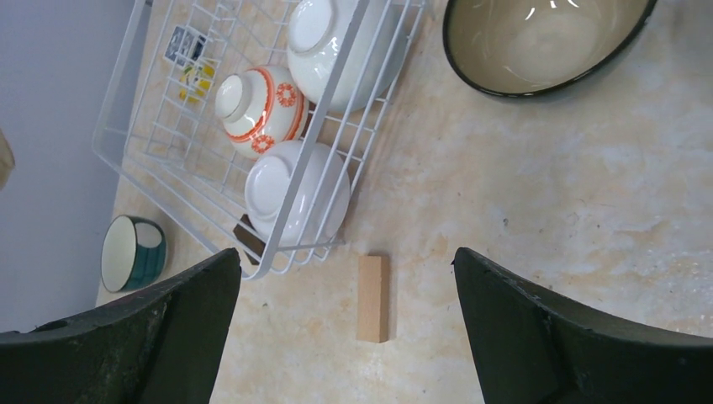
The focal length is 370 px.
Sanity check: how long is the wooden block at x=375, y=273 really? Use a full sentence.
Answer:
At its longest, the wooden block at x=375, y=273 measures roughly 7.5 cm.
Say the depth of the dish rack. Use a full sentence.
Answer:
From the viewpoint of this photo, the dish rack is 62.2 cm away.
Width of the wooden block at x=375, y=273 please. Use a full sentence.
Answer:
The span of the wooden block at x=375, y=273 from edge to edge is 2.8 cm.
